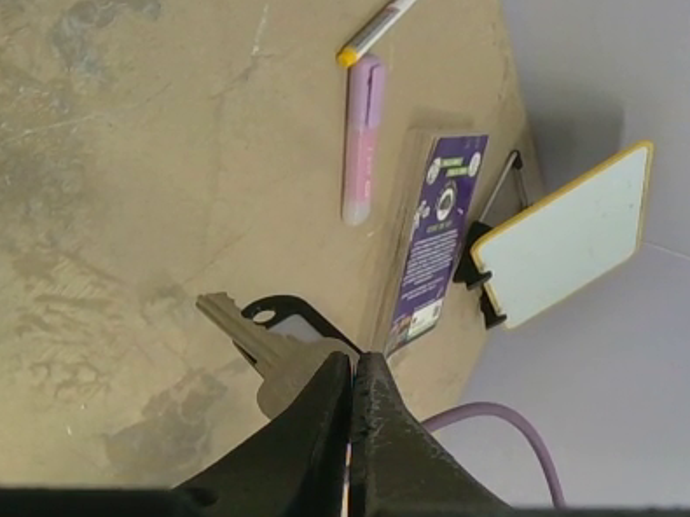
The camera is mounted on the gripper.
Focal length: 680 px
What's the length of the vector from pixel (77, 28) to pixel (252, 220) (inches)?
6.2 in.
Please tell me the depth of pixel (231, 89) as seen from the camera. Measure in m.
0.349 m.
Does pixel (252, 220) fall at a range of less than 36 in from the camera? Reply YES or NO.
YES.
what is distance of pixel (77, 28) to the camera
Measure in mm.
268 mm.
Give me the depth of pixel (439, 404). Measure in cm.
86.0 cm.
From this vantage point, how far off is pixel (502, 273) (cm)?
74.3 cm.
